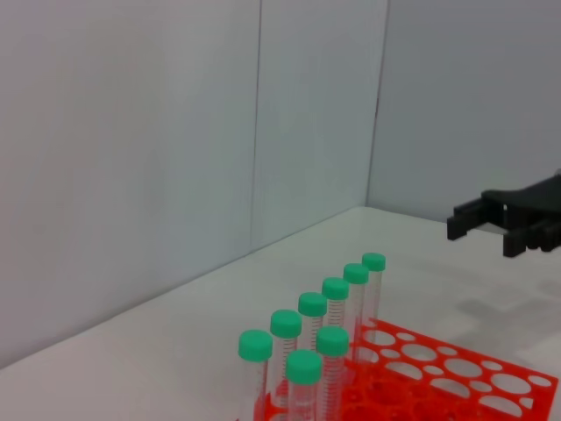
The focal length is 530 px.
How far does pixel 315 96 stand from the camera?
81.9 cm

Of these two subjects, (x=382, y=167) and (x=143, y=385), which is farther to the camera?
(x=382, y=167)

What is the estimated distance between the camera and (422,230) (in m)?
0.945

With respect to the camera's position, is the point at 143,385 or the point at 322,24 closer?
the point at 143,385

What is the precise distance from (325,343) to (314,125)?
0.529 meters

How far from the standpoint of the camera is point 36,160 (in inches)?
18.58

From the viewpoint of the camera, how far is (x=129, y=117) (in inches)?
21.28

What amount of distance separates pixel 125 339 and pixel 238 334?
114 mm

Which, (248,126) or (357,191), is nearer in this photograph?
(248,126)

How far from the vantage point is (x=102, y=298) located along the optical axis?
571 mm

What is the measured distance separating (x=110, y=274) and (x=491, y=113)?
2.192ft

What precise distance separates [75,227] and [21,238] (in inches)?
2.13

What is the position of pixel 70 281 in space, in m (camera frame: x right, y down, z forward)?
(-0.202, 0.068, 0.532)

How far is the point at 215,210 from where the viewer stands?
2.257 ft

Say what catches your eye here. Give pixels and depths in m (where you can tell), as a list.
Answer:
- rack [456, 380]
- tubes [311, 329]: 0.383 m

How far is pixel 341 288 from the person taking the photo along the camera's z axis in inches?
16.09

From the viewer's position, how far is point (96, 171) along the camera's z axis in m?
0.526

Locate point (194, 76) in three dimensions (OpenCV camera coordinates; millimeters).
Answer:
(-90, -152, 600)
